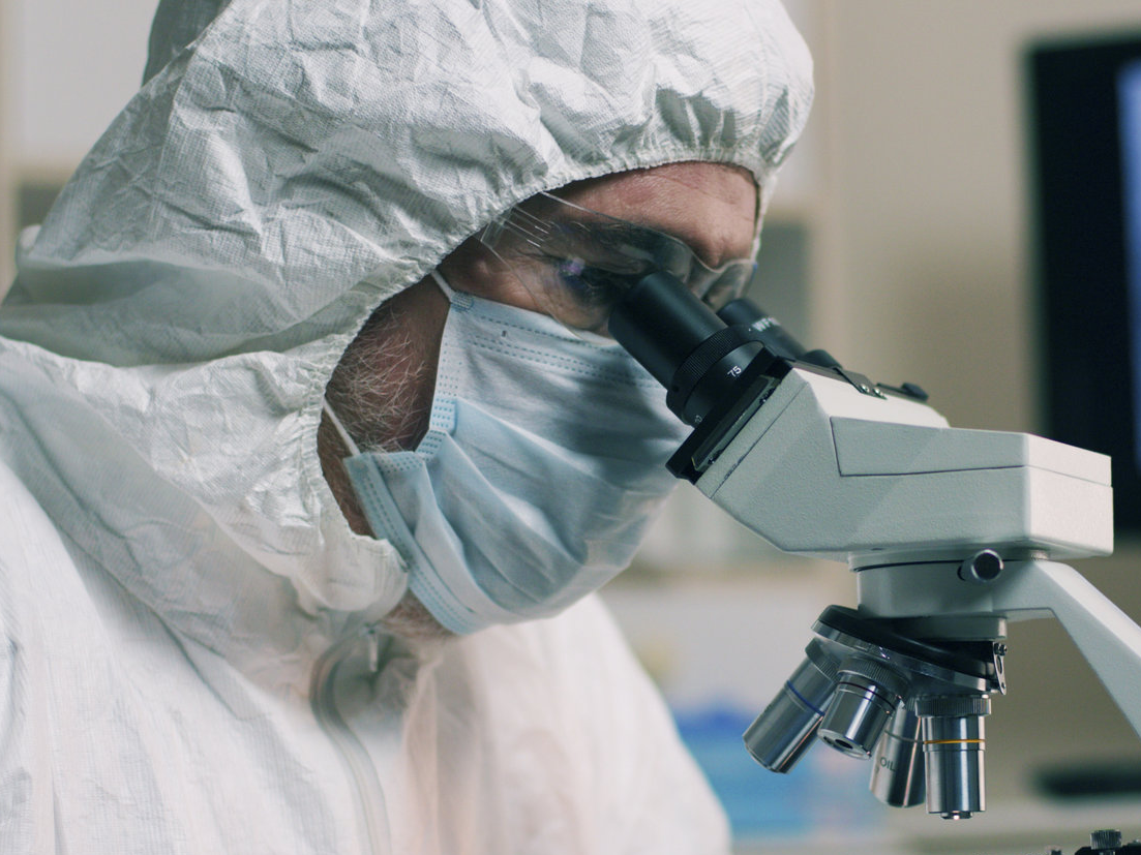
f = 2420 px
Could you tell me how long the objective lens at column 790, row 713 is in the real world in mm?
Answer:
44 millimeters
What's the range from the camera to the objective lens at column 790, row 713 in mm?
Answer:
827 millimeters
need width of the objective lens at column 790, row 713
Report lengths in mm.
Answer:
18 millimeters
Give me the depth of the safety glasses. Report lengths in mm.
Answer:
913 millimeters
